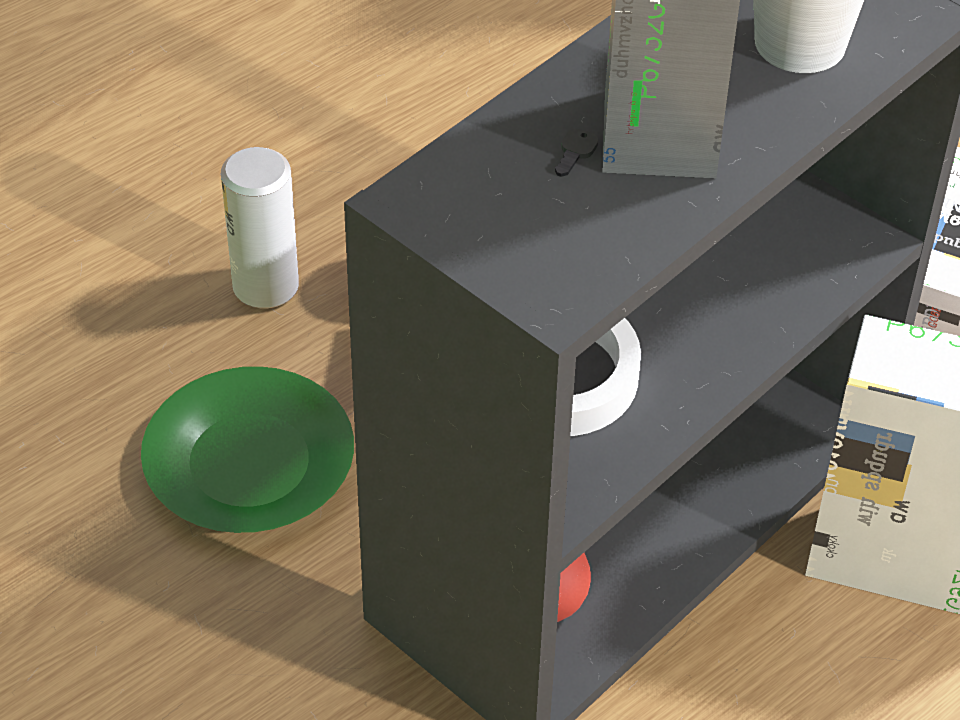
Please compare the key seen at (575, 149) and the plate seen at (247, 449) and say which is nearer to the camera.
The key sits closer.
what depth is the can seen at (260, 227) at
167 centimetres or so.
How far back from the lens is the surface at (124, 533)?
Somewhere near 160 centimetres.
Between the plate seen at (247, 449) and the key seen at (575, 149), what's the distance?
Approximately 49 centimetres.
